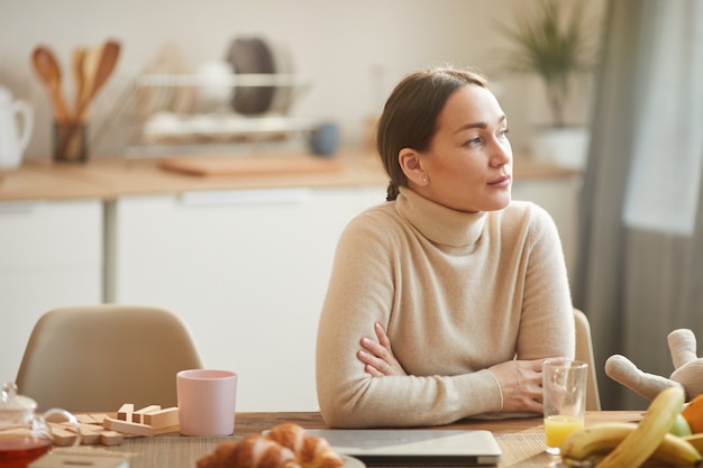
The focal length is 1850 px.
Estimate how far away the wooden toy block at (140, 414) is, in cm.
286.9
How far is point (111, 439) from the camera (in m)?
2.799
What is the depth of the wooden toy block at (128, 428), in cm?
283.0
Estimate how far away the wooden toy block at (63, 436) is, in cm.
279.2
